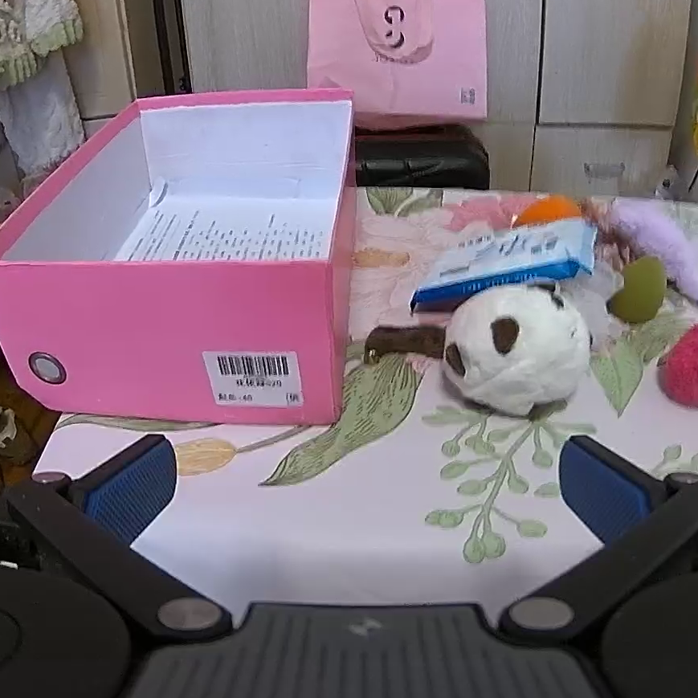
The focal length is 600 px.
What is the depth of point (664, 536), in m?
0.074
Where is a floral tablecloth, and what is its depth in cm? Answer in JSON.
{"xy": [371, 528], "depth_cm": 27.7}
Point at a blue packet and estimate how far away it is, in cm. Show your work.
Pixel: (506, 267)
Edge pixels: (422, 281), (596, 241)
Apparent size = sqrt((596 - 422)^2 + (281 - 241)^2) = 179 px
Real size: about 12.4 cm
Depth = focal length * real size / apparent size = 600 * 12.4 / 179 = 41.6 cm
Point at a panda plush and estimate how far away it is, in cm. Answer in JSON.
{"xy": [515, 352], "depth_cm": 29.8}
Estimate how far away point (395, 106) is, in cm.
99.6
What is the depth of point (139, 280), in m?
0.275
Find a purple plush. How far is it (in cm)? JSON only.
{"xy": [656, 238], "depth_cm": 41.4}
